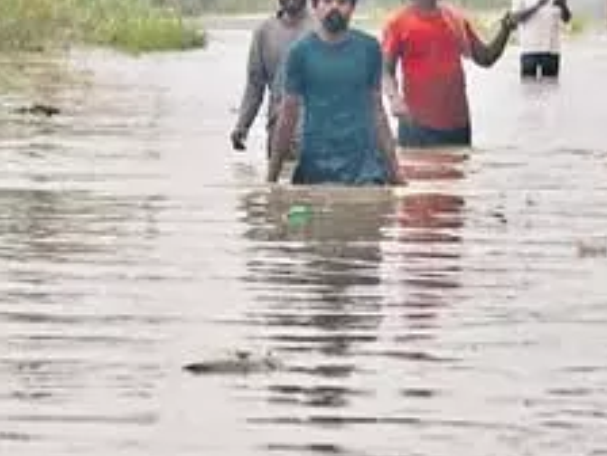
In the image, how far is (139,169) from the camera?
1061 inches

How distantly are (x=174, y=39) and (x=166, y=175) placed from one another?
43.3 meters

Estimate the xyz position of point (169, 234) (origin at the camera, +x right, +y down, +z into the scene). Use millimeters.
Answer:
(-604, 31, 20228)

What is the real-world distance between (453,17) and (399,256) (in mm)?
6618

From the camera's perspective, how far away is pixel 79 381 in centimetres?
1312

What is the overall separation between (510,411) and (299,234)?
7.68 metres

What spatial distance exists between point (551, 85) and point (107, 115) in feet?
32.9

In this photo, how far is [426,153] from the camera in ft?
86.5

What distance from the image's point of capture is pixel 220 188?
24293 millimetres

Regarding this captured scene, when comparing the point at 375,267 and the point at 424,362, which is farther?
the point at 375,267

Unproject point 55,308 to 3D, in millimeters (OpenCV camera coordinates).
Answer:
(-875, 282, 15849)

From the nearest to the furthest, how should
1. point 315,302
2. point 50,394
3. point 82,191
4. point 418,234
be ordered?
point 50,394
point 315,302
point 418,234
point 82,191

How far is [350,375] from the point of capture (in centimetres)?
1328

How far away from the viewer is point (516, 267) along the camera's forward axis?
18184 millimetres

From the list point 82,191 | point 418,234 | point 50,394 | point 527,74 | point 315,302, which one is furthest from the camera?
point 527,74

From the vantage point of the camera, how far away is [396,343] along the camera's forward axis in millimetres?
14419

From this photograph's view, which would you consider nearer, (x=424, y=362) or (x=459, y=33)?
(x=424, y=362)

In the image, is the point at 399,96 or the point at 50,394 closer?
the point at 50,394

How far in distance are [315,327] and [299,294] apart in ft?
4.78

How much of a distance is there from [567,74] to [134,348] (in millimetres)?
39128

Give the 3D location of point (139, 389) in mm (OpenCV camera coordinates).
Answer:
(-470, 463, 12885)

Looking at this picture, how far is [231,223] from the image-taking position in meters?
20.9

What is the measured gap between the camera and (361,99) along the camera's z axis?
21740 millimetres
